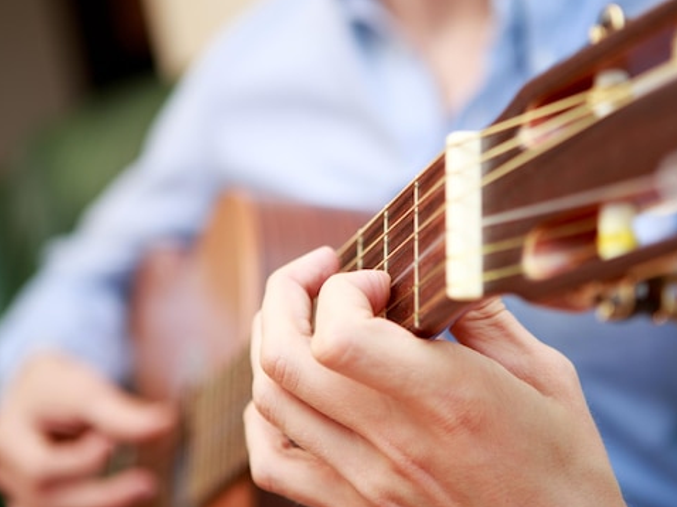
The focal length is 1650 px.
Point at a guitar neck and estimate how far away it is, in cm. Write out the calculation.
Pixel: (410, 254)
Opposite edges: (407, 186), (415, 333)
Apparent size = sqrt((415 - 407)^2 + (333 - 186)^2) = 147 px
Physical size ≈ 5.2 cm
Distance = focal length * physical size / apparent size = 1650 * 5.2 / 147 = 58.4 cm
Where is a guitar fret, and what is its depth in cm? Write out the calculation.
Pixel: (417, 258)
Opposite edges: (417, 180), (417, 327)
Apparent size = 327 - 180 = 147 px
Physical size ≈ 5.1 cm
Distance = focal length * physical size / apparent size = 1650 * 5.1 / 147 = 57.2 cm
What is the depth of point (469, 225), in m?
0.55
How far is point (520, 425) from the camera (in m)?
0.57
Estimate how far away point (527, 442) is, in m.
0.57
